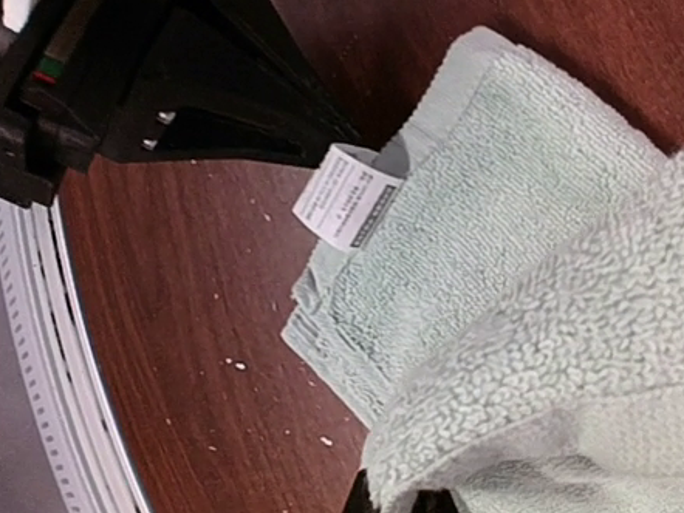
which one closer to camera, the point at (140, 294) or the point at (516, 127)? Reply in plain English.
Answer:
The point at (516, 127), it seems.
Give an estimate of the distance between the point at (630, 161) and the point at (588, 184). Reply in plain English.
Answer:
Around 0.5 in, point to point.
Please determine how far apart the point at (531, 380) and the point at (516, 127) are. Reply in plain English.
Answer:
About 3.4 in apart.
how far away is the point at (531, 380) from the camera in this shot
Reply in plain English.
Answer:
That's 3.2 in.
